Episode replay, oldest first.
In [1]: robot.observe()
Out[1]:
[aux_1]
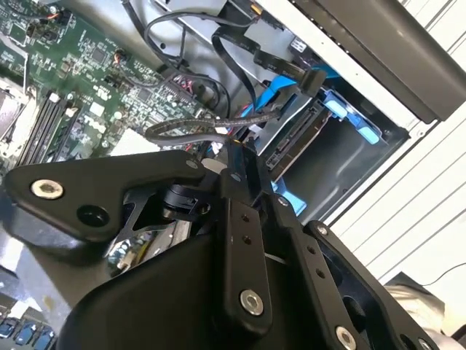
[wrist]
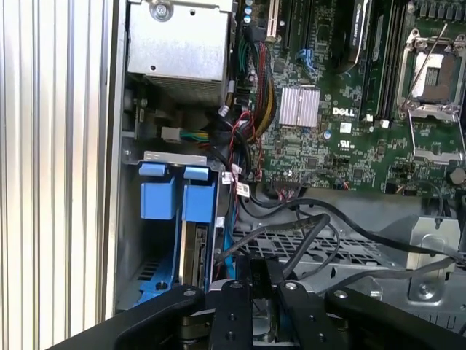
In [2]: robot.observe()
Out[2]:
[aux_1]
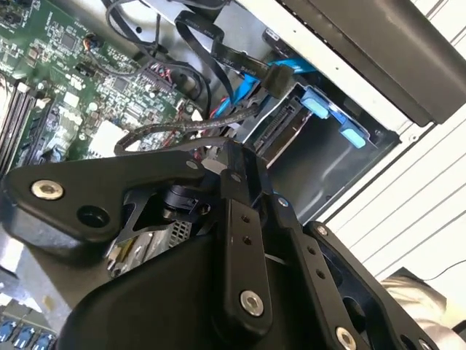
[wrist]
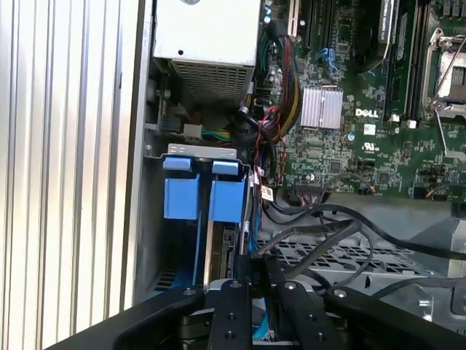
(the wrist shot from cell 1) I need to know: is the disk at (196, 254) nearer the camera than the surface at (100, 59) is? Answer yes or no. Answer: yes
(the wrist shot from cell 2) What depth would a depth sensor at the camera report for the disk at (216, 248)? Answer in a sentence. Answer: The camera sees the disk at (216, 248) at a depth of 0.196 metres.
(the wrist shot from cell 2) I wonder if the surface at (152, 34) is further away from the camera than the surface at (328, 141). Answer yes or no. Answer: no
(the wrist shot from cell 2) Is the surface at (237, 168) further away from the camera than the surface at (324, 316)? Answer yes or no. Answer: yes
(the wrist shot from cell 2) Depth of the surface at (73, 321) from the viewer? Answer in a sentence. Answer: The depth of the surface at (73, 321) is 0.343 metres.
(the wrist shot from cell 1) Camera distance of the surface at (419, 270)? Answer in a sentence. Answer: Judging by eye, the surface at (419, 270) is 0.245 metres from the camera.
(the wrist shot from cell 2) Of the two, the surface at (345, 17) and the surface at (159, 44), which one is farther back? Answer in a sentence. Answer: Comparing how far the surface at (345, 17) and the surface at (159, 44) are from the camera, the farther is the surface at (345, 17).
